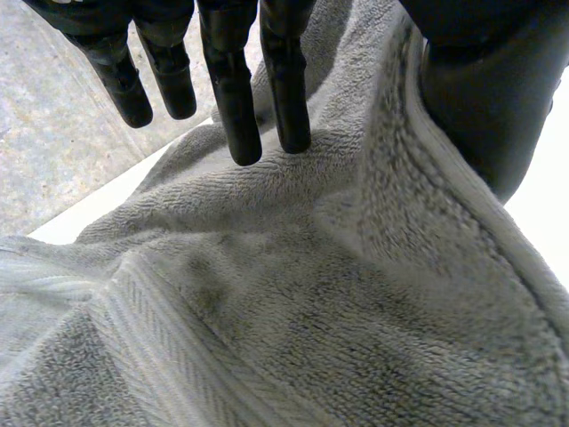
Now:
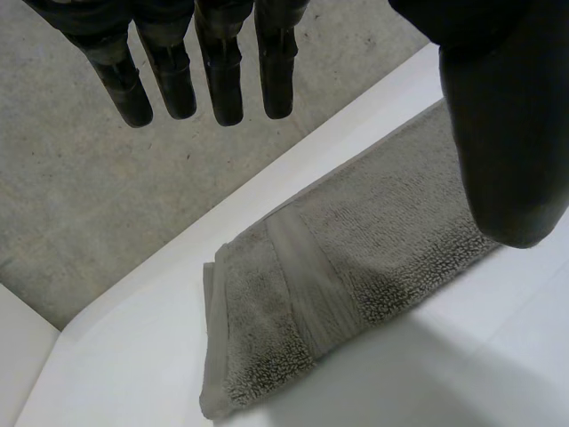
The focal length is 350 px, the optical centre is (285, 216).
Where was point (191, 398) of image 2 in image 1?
out of view
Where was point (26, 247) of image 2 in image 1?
out of view
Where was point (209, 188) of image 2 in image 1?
[17, 215]
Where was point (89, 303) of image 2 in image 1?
out of view
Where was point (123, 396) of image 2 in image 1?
out of view
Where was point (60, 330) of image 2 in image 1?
out of view
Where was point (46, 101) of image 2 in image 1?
out of view
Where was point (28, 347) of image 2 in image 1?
out of view
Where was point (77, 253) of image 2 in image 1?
out of view
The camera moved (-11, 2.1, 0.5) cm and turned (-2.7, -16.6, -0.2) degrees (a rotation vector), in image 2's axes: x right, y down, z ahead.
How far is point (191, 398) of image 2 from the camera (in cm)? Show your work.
Match in image 1: out of view, so can't triangulate
Estimated depth ~ 23.7 cm
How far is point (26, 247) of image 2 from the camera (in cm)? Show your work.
Match in image 1: out of view, so can't triangulate
Estimated depth ~ 56.2 cm
